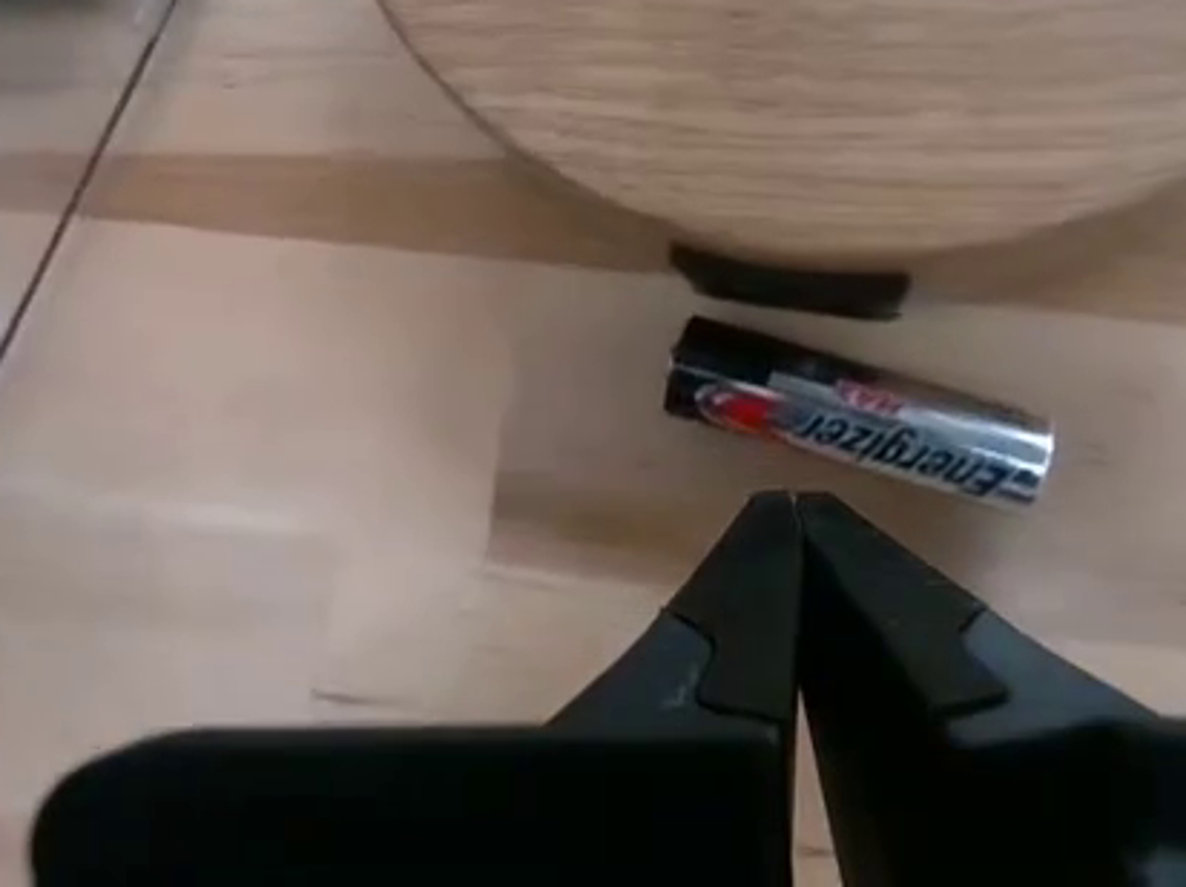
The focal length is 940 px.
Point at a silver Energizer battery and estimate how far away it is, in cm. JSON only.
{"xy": [750, 383], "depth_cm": 12.5}
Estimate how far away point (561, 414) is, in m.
0.138
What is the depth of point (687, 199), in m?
0.104
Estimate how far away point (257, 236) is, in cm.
14.6
